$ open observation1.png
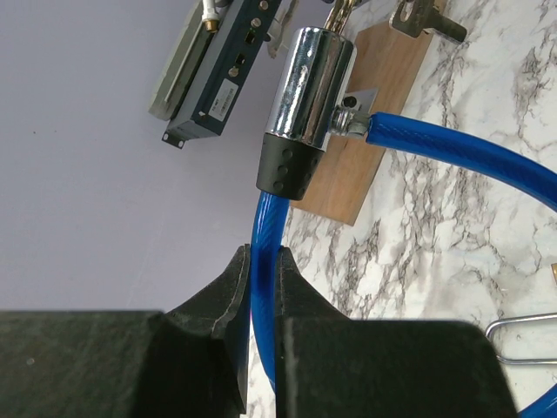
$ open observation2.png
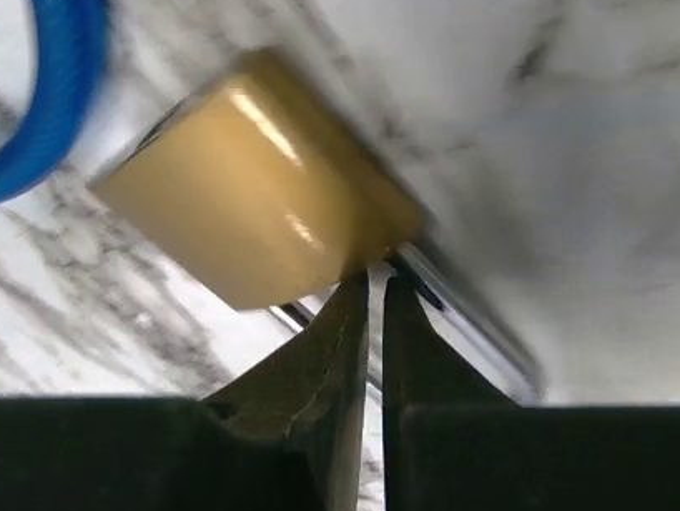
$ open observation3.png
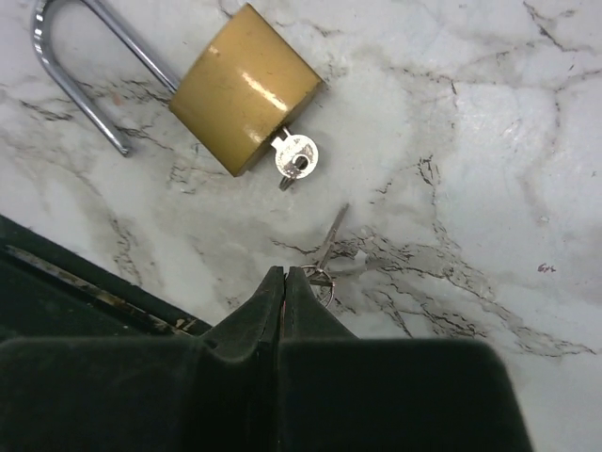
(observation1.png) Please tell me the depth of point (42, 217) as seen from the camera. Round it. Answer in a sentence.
It's 60 centimetres away.
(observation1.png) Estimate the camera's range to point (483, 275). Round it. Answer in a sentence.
That's 40 centimetres.
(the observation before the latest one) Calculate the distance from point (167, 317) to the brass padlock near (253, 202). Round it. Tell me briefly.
~10 centimetres
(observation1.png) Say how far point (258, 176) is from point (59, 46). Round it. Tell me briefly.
Roughly 66 centimetres in a straight line.
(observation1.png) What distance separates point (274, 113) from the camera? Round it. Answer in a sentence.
I'd say 12 centimetres.
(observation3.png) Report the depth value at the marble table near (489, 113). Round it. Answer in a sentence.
I'd say 16 centimetres.
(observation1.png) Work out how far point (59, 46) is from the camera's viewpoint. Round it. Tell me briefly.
Close to 59 centimetres.
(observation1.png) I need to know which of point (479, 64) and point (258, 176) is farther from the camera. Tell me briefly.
Point (479, 64), by depth.
